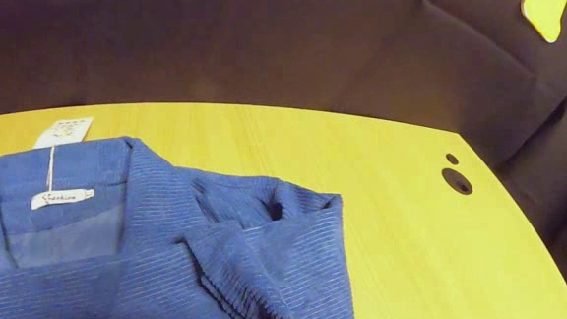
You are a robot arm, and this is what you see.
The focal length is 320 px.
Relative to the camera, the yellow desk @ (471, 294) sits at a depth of 23.1cm.
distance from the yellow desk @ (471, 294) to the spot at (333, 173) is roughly 19.5cm
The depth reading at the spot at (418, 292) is 22.1cm.
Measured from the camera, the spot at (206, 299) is 16.1cm away.
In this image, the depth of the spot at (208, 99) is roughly 35.4cm.
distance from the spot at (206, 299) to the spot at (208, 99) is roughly 26.1cm
